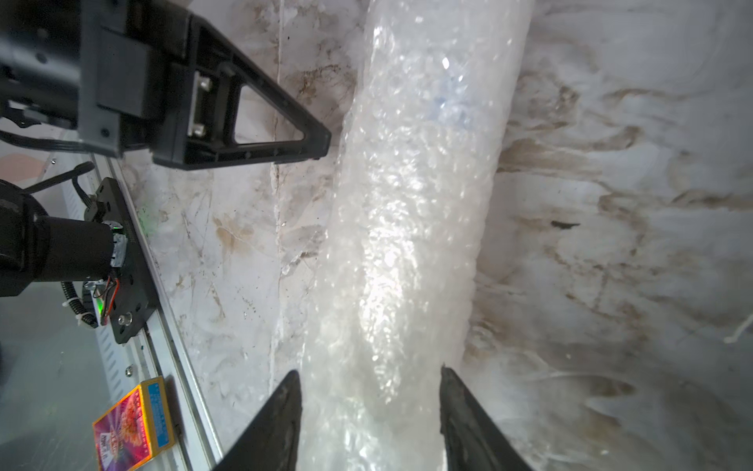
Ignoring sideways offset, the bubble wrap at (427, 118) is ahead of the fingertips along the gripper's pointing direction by 7 centimetres.
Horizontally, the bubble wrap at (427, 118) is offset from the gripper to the right.
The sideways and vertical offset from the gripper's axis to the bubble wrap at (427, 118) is 2 centimetres to the right and 8 centimetres up.
